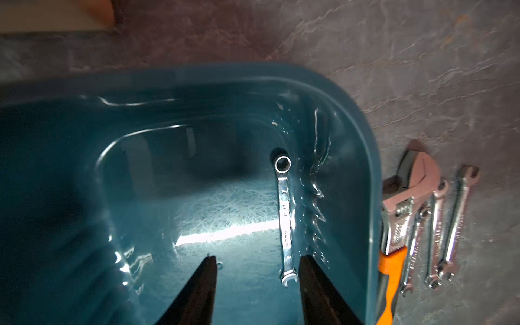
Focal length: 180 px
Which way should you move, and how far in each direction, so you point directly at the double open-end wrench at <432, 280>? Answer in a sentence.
19.3 centimetres to the right and 11.3 centimetres down should do it.
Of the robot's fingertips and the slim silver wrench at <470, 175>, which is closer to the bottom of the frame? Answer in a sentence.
The robot's fingertips are nearer the bottom of the frame than the slim silver wrench at <470, 175>.
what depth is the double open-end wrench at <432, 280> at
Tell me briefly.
Roughly 20.2 centimetres.
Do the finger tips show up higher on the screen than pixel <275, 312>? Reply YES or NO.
YES.
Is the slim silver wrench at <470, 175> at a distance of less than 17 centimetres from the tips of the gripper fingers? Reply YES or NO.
NO
